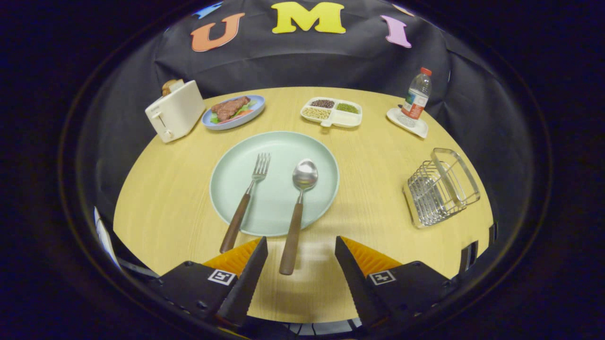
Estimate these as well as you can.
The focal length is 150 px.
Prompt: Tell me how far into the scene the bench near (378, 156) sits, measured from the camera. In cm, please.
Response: about 28.7cm

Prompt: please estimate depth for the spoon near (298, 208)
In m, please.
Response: about 0.187m

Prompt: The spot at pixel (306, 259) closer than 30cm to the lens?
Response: yes

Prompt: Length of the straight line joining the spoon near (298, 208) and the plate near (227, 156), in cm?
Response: about 17.2cm

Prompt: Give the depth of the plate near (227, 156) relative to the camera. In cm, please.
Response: about 24.9cm

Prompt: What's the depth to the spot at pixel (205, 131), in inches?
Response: about 13.8in

